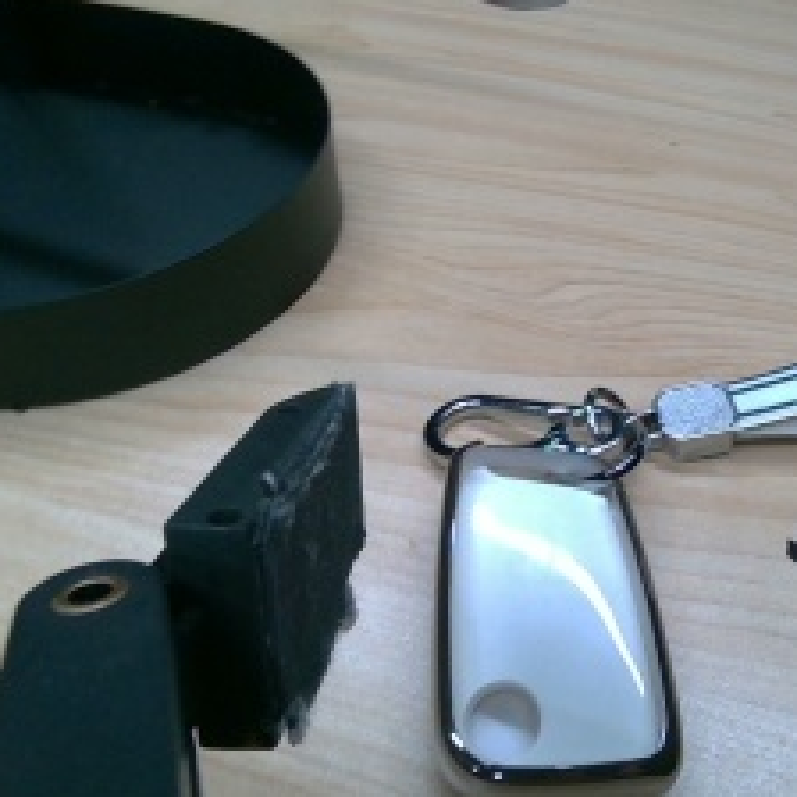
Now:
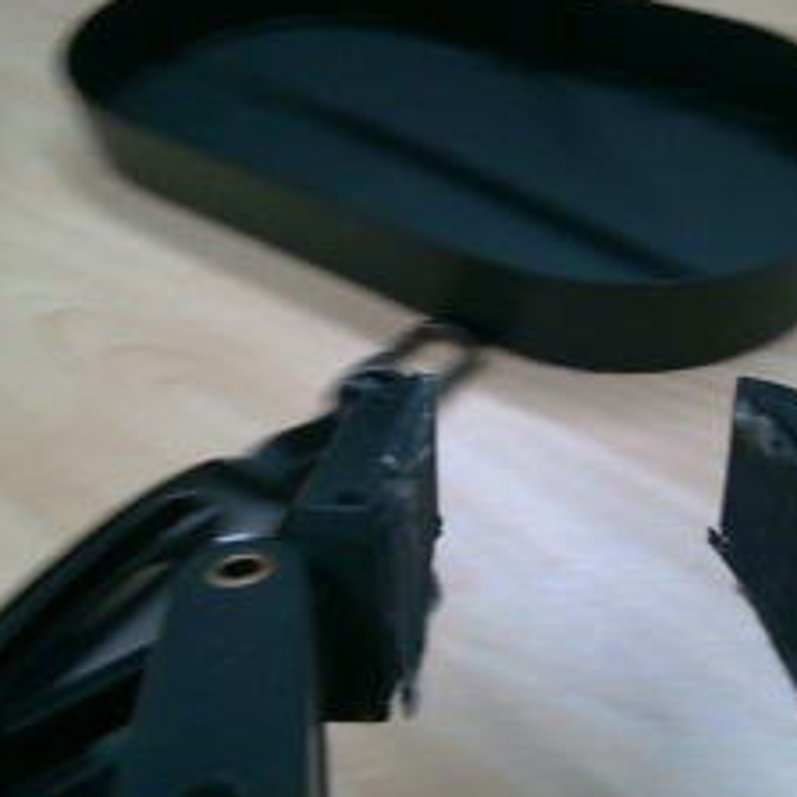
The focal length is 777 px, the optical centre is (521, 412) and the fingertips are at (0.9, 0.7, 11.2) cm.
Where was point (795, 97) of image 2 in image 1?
[283, 96]
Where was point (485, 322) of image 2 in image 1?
out of view
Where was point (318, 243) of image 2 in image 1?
out of view
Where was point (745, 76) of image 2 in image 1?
[238, 80]
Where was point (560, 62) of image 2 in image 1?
[53, 81]
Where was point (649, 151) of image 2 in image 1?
[140, 165]
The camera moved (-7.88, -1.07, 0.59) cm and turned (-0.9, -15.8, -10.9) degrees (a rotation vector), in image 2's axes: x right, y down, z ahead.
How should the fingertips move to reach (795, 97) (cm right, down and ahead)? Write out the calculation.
Match in image 1: (283, 96)
Lens distortion: small
Without the rotation = (283, 96) rotated by (0.9, 15.8, 10.9) degrees = (565, 74)
Disparity in x = 565 - 795 = -230 px
Pixels from centre = 565 - 521 = 44 px
Depth = (focal length * move right - pixels from centre * move ahead) / disparity = (777 * (-7.88) - 44 * 0.59) / (-230) = (-6122.76 - 25.96) / (-230) = -6148.72 / (-230) = 26.7 cm
Right of the camera = (x - centre x) * depth / focal length = (795 - 521) * 26.7 / 777 = 9.4 cm
Down from the camera = (y - centre y) * depth / focal length = (97 - 412) * 26.7 / 777 = -10.8 cm
Offset = (right, down, depth) - fingertips = (9.4, -10.8, 26.7) - (0.9, 0.7, 11.2) = (8.5, -11.5, 15.5) cm
Between the fingers? no
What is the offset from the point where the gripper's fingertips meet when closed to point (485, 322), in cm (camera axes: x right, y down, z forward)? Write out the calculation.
Match in image 1: out of view, so can't triangulate
Estimated depth ≈ 20.2 cm
Right of the camera = (x - centre x) * depth / focal length = (485 - 521) * 20.2 / 777 = -0.9 cm
Down from the camera = (y - centre y) * depth / focal length = (322 - 412) * 20.2 / 777 = -2.3 cm
Offset = (right, down, depth) - fingertips = (-0.9, -2.3, 20.2) - (0.9, 0.7, 11.2) = (-1.8, -3.0, 9.0) cm
Between the fingers? no
